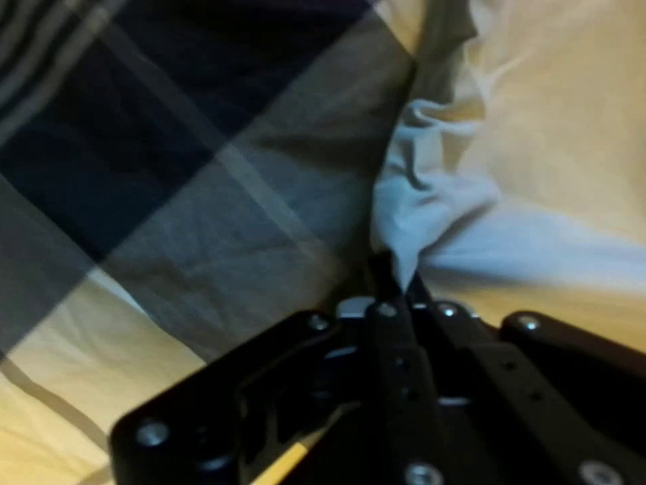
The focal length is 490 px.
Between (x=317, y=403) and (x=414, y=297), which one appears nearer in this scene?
(x=317, y=403)

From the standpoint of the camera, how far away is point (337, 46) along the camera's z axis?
18.8 centimetres

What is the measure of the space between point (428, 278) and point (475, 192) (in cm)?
3.7

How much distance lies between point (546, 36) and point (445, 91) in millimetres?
39

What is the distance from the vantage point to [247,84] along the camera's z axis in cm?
19.3

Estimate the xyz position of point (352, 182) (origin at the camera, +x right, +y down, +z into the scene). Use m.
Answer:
(0.012, -0.024, 0.203)

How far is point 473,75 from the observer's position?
0.167 m

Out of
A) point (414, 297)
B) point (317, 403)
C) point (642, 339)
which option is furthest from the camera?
point (642, 339)

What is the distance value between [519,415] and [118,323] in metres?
0.191

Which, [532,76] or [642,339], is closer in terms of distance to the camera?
[532,76]

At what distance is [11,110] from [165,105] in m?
0.066

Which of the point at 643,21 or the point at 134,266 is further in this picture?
the point at 134,266

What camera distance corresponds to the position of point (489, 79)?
17.3cm

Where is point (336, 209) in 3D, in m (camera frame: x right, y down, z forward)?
(0.006, -0.014, 0.207)

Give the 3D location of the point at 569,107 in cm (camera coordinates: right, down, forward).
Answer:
(8.4, -4.6, 17.5)

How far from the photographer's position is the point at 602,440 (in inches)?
3.09

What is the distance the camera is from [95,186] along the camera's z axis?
20.7cm

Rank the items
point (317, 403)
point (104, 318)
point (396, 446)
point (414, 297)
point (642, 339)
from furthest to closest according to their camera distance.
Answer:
point (104, 318) → point (642, 339) → point (414, 297) → point (317, 403) → point (396, 446)

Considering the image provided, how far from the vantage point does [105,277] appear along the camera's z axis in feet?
0.720

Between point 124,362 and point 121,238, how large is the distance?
0.207 ft

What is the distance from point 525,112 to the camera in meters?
0.175

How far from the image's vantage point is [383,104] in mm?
193

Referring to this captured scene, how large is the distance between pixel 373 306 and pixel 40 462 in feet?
0.742
